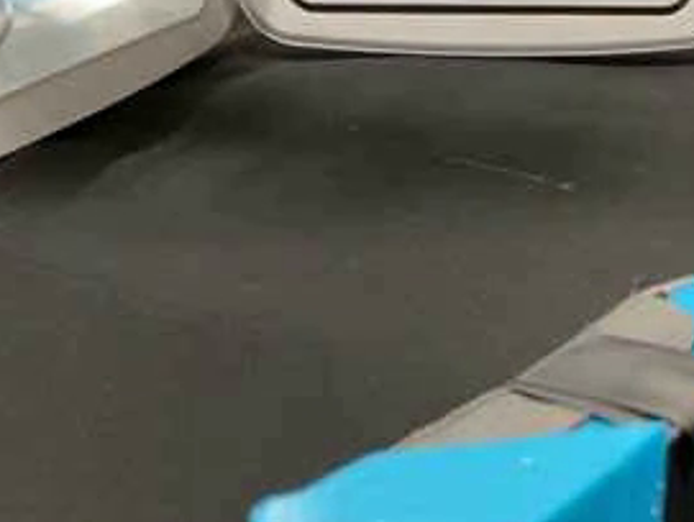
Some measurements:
Tell me: point 24,438 or point 26,80, which is nearer the camera? Answer in a sentence.
=> Between point 26,80 and point 24,438, the nearer to the camera turns out to be point 24,438.
Tell me: point 11,397 or point 390,6, which is nearer the camera? Answer in a sentence.
=> Between point 390,6 and point 11,397, the nearer to the camera turns out to be point 11,397.
What's the z-distance of point 408,57 from the camera? Answer in a sentence.
=> The camera's distance to point 408,57 comes out to 60.6 centimetres.
Depth of point 111,111 from the viewer? Answer in a sentence.
=> The image puts point 111,111 at a depth of 56.1 centimetres.
Is point 275,29 less than 90 centimetres from the camera? Reply YES or NO.
=> YES
Distance between point 111,111 and point 11,397 please
Answer in a sentence.
=> Going straight from point 111,111 to point 11,397 covers 22.6 centimetres.
how far is point 26,80 from point 390,6 in real life
Answer in a sentence.
=> The real-world distance between point 390,6 and point 26,80 is approximately 18.1 centimetres.
